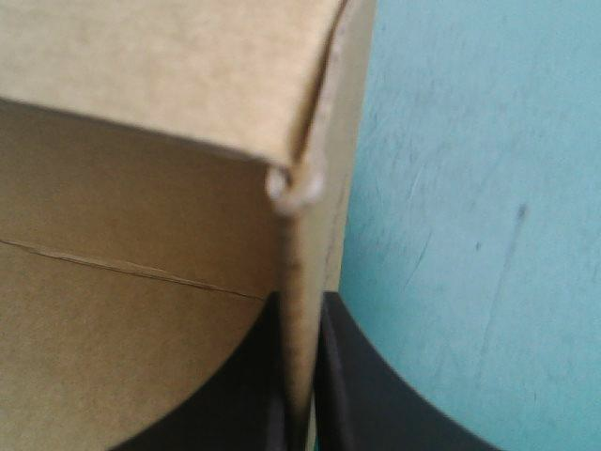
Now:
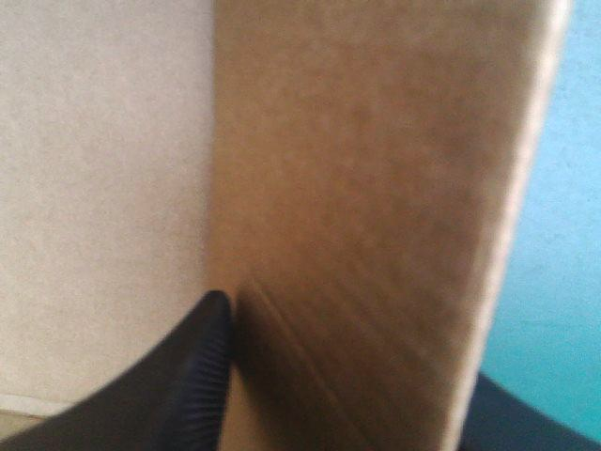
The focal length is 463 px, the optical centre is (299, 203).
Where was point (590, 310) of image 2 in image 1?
[478, 317]
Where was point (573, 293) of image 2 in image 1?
[467, 306]
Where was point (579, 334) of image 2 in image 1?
[475, 332]
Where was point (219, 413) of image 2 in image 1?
on the gripper
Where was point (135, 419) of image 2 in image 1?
on the gripper
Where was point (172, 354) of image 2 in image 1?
on the gripper
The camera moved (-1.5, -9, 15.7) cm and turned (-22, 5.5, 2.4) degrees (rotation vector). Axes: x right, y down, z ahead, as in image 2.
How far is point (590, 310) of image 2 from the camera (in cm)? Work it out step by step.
Match in image 1: (478, 317)
Lens distortion: small
Without the rotation = (478, 317) rotated by (22, -5.5, -2.4) degrees = (426, 129)
Disparity in y = 129 - 310 = -181 px
Pixels from centre = 129 - 203 = -74 px
Depth = (focal length · move down - pixels from centre · move ahead) / disparity = (463 · (-9) - (-74) · 15.7) / (-181) = (-4167 - (-1161.8)) / (-181) = -3005.2 / (-181) = 16.6 cm
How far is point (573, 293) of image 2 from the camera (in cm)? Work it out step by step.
Match in image 1: (467, 306)
Lens distortion: small
Without the rotation = (467, 306) rotated by (22, -5.5, -2.4) degrees = (417, 119)
Disparity in y = 119 - 293 = -174 px
Pixels from centre = 119 - 203 = -84 px
Depth = (focal length · move down - pixels from centre · move ahead) / disparity = (463 · (-9) - (-84) · 15.7) / (-174) = (-4167 - (-1318.8)) / (-174) = -2848.2 / (-174) = 16.4 cm
